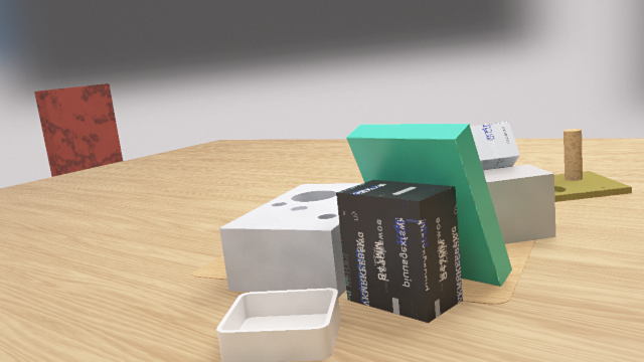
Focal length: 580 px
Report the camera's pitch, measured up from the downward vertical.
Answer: ~79 deg.
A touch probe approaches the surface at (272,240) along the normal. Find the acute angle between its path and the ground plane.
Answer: ~0 deg.
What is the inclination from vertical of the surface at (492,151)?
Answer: ~38 deg.
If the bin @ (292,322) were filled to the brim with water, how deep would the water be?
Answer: ~21 millimeters.
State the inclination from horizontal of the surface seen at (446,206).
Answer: ~90 deg.
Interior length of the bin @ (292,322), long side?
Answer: ~76 millimeters.
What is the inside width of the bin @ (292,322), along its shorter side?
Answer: ~66 millimeters.
